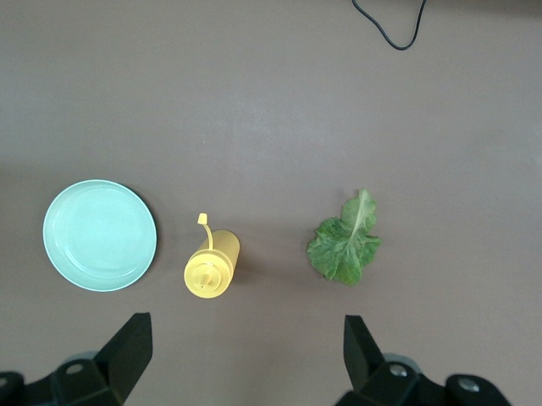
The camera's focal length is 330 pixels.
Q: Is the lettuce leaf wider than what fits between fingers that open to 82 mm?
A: yes
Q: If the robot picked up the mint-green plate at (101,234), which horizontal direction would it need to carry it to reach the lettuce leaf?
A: right
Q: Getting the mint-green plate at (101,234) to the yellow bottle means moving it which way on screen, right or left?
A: right
